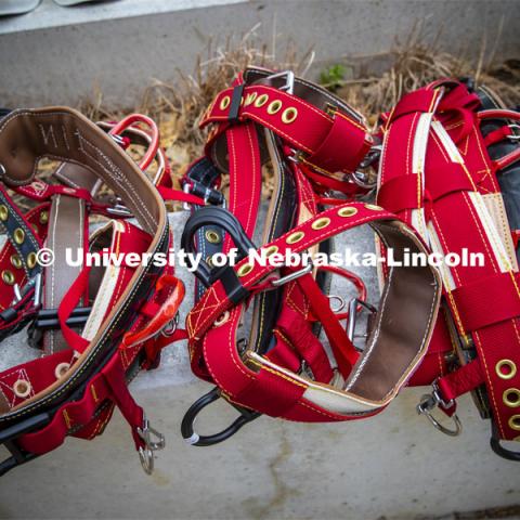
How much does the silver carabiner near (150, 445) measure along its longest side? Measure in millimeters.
66
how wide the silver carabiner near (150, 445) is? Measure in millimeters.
27
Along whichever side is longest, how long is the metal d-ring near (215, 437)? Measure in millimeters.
89
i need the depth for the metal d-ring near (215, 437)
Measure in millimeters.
1067
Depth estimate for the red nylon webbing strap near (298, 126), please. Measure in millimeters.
1174
